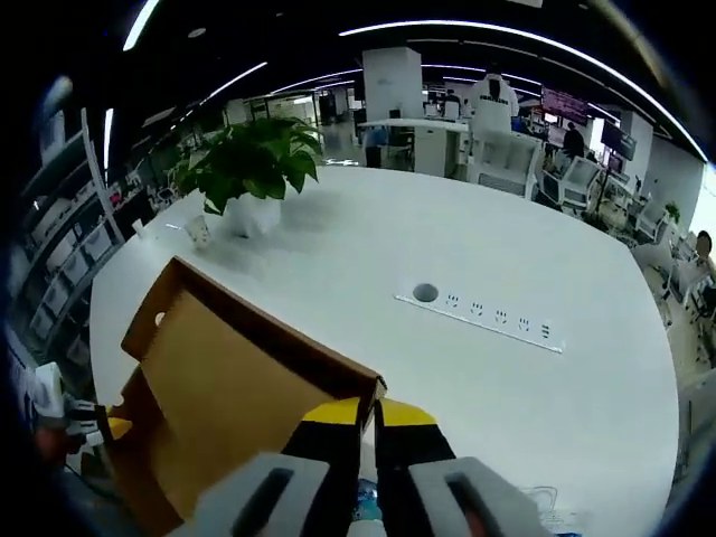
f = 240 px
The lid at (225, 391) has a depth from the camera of 6.1 in.
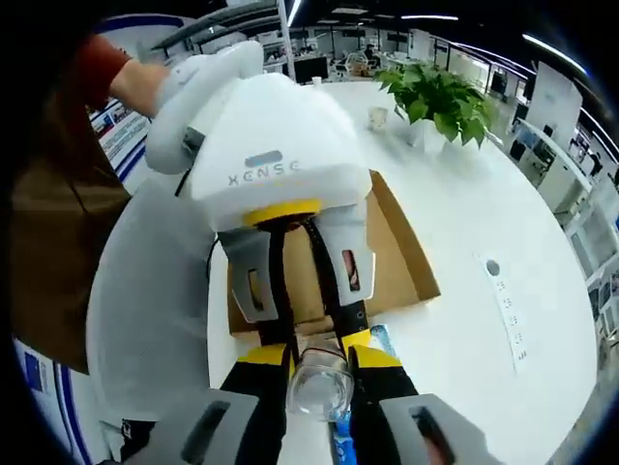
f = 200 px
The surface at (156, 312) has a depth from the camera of 10.0 in.
